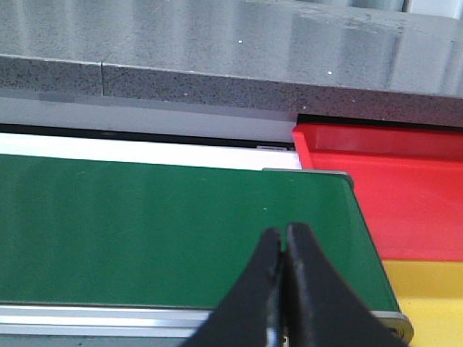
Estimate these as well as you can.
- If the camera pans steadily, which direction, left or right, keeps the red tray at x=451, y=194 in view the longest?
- right
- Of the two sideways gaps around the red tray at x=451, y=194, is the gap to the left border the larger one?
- yes
